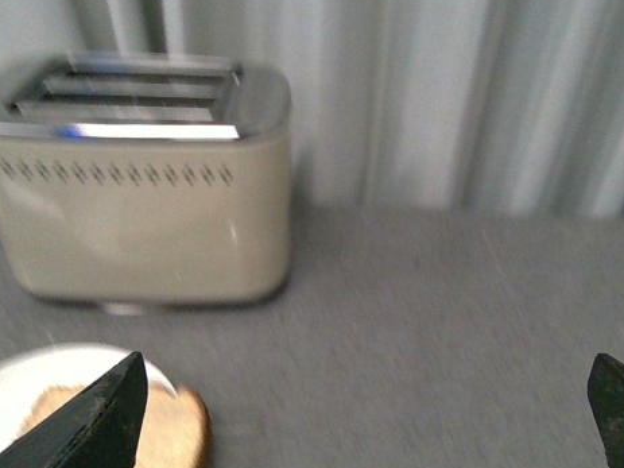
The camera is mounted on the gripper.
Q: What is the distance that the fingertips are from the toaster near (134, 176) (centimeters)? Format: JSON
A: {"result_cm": 32.9}
